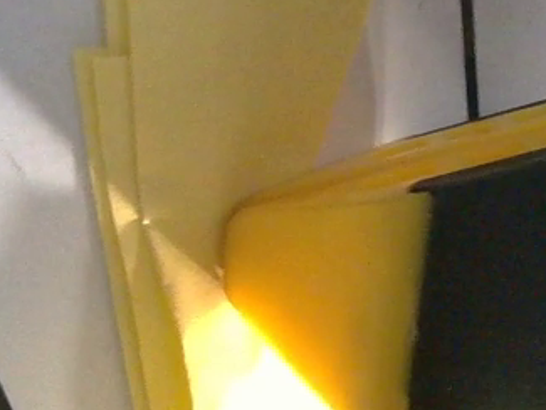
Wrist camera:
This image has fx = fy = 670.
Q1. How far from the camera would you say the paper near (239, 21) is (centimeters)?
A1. Approximately 10.0 cm

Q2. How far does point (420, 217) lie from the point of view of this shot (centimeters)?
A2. Approximately 7.4 cm

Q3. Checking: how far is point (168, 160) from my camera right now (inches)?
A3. Approximately 3.9 in

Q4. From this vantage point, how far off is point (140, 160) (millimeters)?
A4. Approximately 96 mm

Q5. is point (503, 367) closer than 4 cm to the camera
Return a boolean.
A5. False

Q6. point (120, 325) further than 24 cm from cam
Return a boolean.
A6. False

